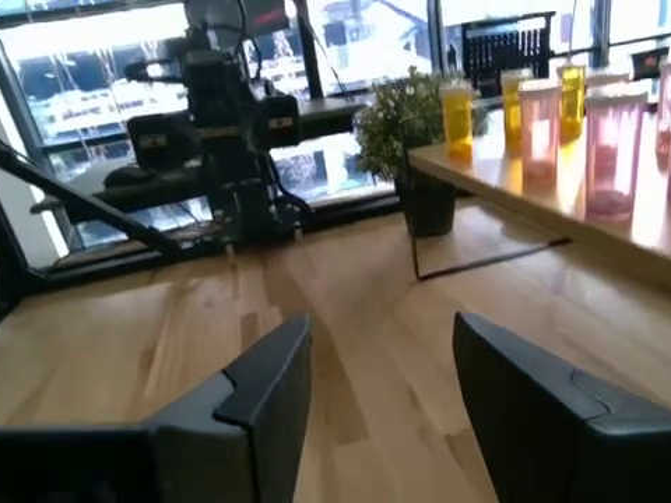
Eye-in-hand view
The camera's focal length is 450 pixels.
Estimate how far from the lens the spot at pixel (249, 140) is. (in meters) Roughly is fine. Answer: 0.54 m
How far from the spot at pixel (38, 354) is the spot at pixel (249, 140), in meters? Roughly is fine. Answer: 0.34 m
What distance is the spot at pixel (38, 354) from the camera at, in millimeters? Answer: 508 mm
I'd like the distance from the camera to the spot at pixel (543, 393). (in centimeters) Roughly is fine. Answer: 7 cm
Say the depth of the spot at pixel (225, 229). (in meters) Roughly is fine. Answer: 0.72 m
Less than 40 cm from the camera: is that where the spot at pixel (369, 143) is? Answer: No
